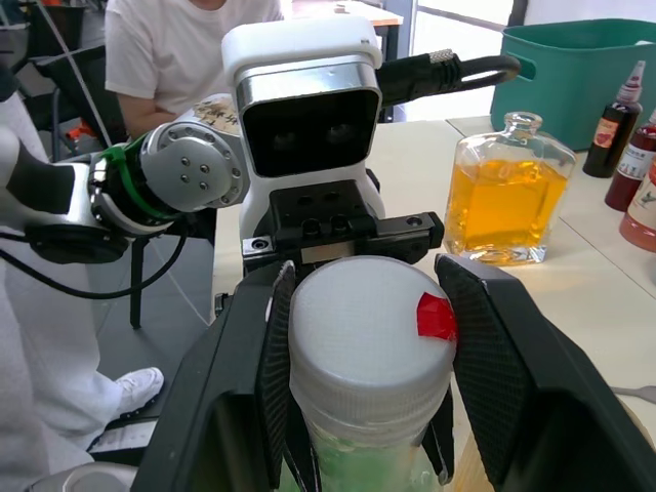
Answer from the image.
Prompt: How far is the surface at column 311, row 180 from where the picture was taken, in inches? Round it.
Response: roughly 6 in

Prompt: Camera-to-cap at pixel column 364, row 328 range, in inches? Round it.
Response: roughly 3 in

Prompt: Which one is more in the foreground, the surface at column 138, row 233 or the surface at column 85, row 414?
Response: the surface at column 138, row 233

Prompt: How far does the surface at column 434, row 68 lie from the point of view of this shot, in inches? Round it.
Response: roughly 6 in

Prompt: Is the surface at column 95, row 205 more in the foreground than the person at pixel column 186, row 42? Yes or no?
Response: yes

Prompt: Distance of the surface at column 627, row 264 relative to the person at pixel column 186, row 42, in inches? Round it.
Response: roughly 36 in

